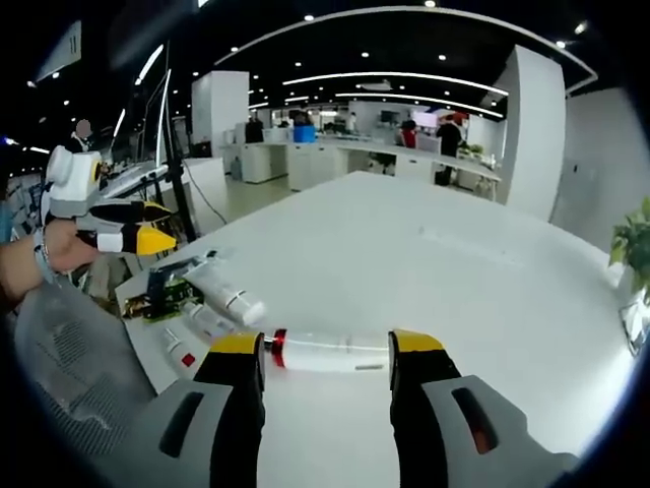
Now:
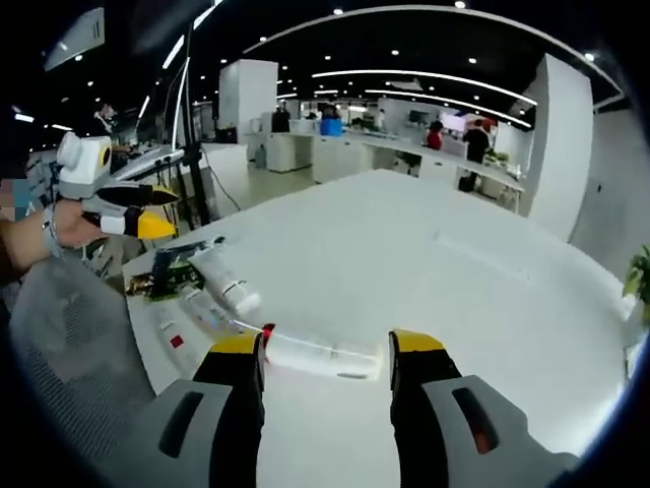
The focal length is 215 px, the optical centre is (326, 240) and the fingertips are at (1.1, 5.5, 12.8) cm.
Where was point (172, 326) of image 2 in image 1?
[180, 345]
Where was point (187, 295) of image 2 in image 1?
[190, 311]
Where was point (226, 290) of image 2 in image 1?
[230, 302]
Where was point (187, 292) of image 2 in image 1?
[189, 308]
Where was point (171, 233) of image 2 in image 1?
[172, 246]
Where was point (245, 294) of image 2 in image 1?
[248, 304]
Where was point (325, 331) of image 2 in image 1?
[332, 331]
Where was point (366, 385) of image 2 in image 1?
[373, 381]
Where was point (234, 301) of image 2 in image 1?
[239, 312]
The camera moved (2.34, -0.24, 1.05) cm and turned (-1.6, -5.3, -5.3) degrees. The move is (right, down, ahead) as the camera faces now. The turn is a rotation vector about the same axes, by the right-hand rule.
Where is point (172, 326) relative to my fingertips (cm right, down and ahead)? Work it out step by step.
Match in image 1: (180, 345)
Lens distortion: too large to triangulate
Depth ≈ 19.8 cm
Right of the camera ≈ -19.1 cm
Down from the camera ≈ 10.6 cm
From the fingertips = (right, down, depth) - fingertips = (-19.1, 10.6, 19.8) - (1.1, 5.5, 12.8) = (-20.2, 5.1, 7.0) cm
If I closed now, would that point be between the fingertips? no
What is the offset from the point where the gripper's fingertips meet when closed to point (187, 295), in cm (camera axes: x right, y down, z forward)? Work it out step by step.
Match in image 1: (190, 311)
Lens distortion: noticeable, but triangulation still works here
Corrected for the turn = (190, 311) rotated by (1.6, 5.3, 5.3) degrees = (212, 290)
Disparity in x = 212 - 187 = 25 px
Pixels from centre = 212 - 326 = -114 px
Depth = (focal length × move right - pixels from centre × move ahead) / disparity = (215 × 2.34 - (-114) × 1.05) / 25 = (503.1 - (-119.7)) / 25 = 622.8 / 25 = 24.9 cm
Right of the camera ≈ -19.6 cm
Down from the camera ≈ 7.7 cm
From the fingertips = (right, down, depth) - fingertips = (-19.6, 7.7, 24.9) - (1.1, 5.5, 12.8) = (-20.7, 2.2, 12.1) cm
If I closed now, would that point be between the fingertips? no
